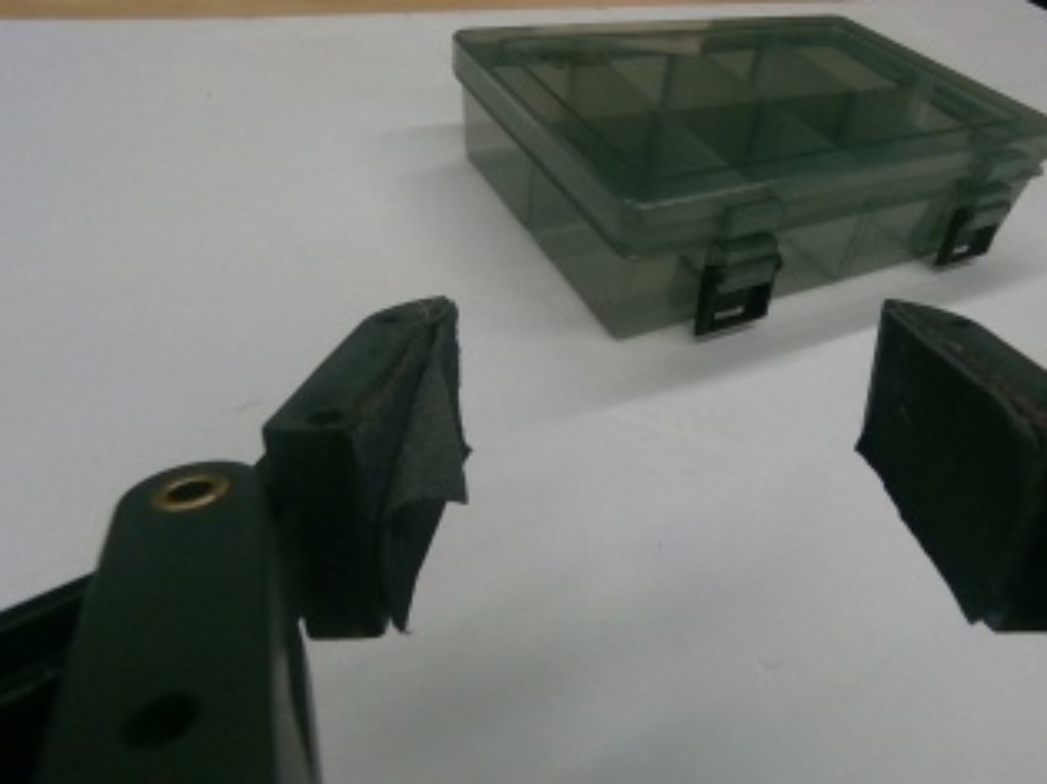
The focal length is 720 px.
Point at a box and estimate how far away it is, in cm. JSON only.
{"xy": [815, 187], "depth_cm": 22.2}
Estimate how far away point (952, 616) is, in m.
0.173
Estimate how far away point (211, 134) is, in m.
0.272
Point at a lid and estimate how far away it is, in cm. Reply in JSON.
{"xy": [835, 91], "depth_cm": 29.6}
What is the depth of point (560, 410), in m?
0.199
